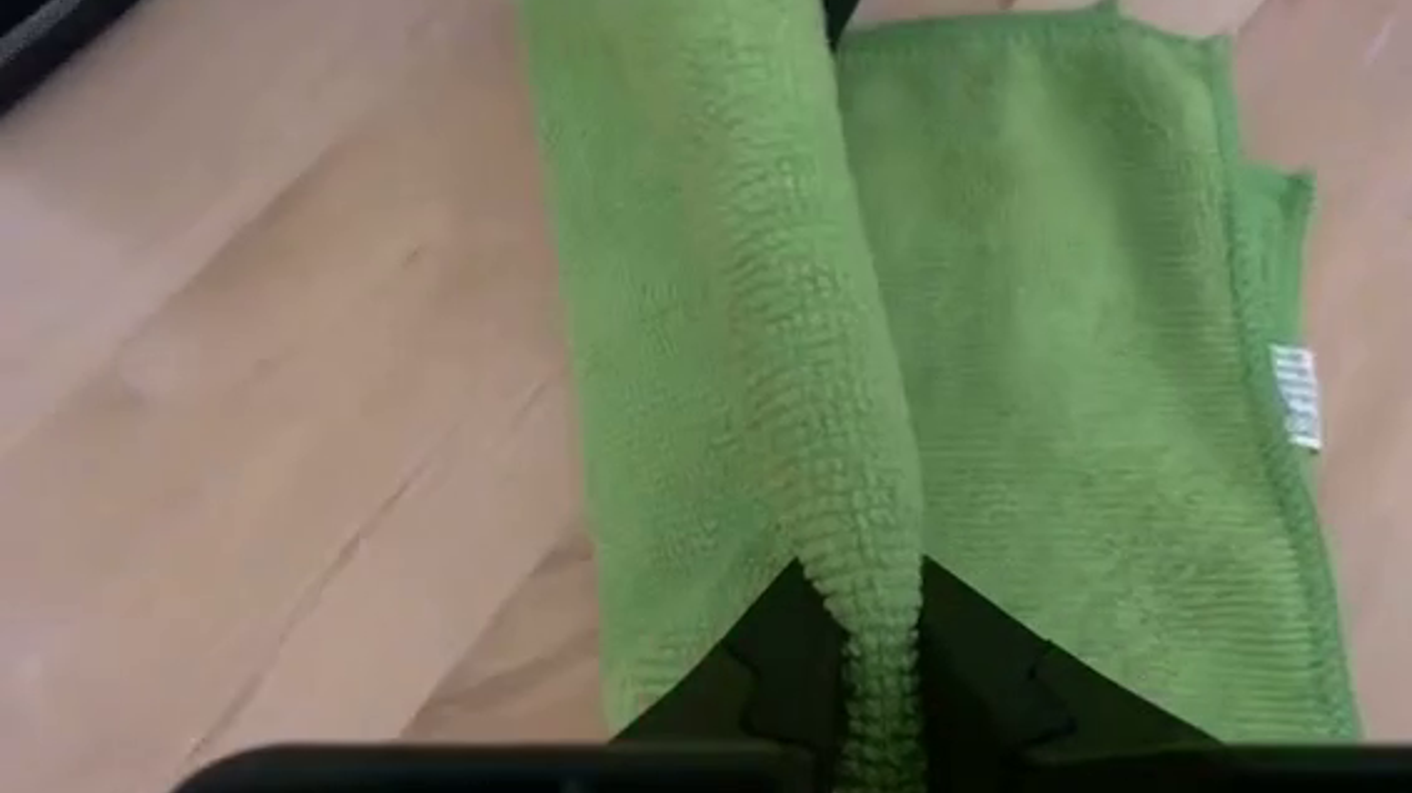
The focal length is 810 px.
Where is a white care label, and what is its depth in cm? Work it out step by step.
Location: (1293, 357)
Opposite edges: (1290, 347), (1310, 447)
Span in the image = √((1310 - 1290)² + (447 - 347)²) = 102 px
True span ≈ 2.1 cm
Depth = focal length · true span / span in the image = 810 · 2.1 / 102 = 16.7 cm
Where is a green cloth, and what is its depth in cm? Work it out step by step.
Location: (929, 245)
Opposite edges: (581, 420), (1266, 348)
Span in the image = √((1266 - 581)² + (420 - 348)²) = 689 px
True span ≈ 13.5 cm
Depth = focal length · true span / span in the image = 810 · 13.5 / 689 = 15.9 cm
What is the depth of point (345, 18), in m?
0.181
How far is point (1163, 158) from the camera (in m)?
0.167
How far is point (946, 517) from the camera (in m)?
0.148
